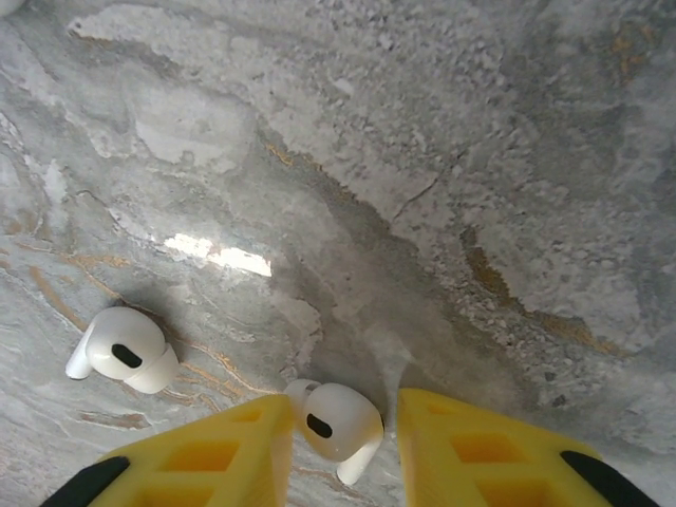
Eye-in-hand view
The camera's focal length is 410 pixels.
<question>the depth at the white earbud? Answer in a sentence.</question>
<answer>The scene depth at the white earbud is 8.6 cm.</answer>
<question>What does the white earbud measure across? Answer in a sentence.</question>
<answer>For the white earbud, the width is 1.5 cm.</answer>
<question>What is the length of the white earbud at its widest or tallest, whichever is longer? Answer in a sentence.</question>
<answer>The true length of the white earbud, not its pixel size, is 2.5 cm.</answer>
